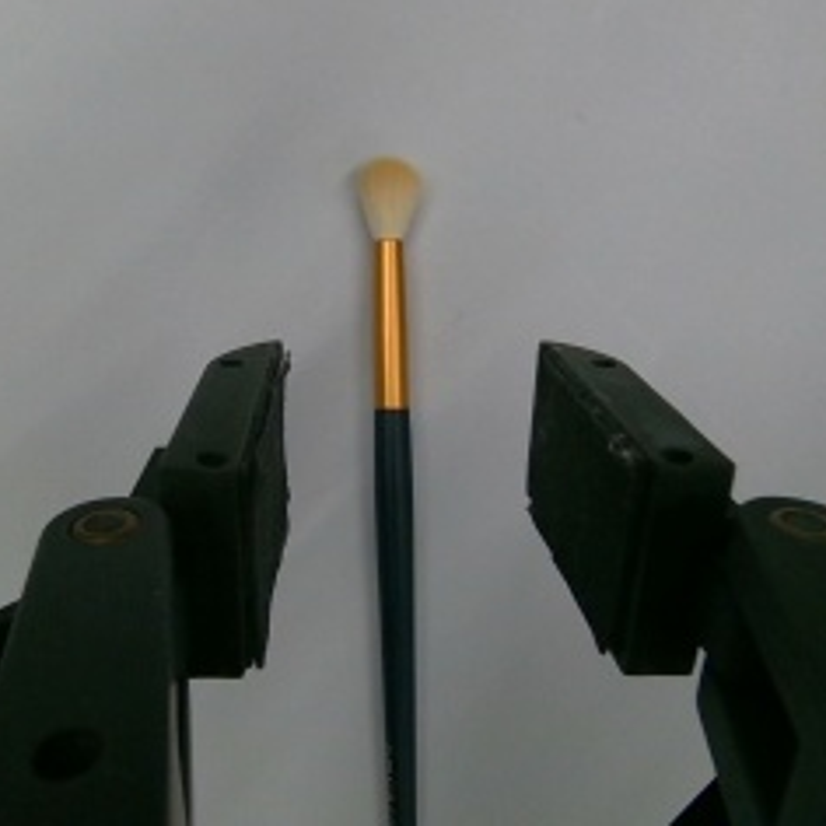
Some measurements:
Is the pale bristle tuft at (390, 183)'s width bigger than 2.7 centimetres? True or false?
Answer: false
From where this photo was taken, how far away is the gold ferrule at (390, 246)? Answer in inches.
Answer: 6 inches
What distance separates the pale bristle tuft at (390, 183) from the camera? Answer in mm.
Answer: 157 millimetres
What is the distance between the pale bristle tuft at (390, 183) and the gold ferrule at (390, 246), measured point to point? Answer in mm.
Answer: 13 millimetres
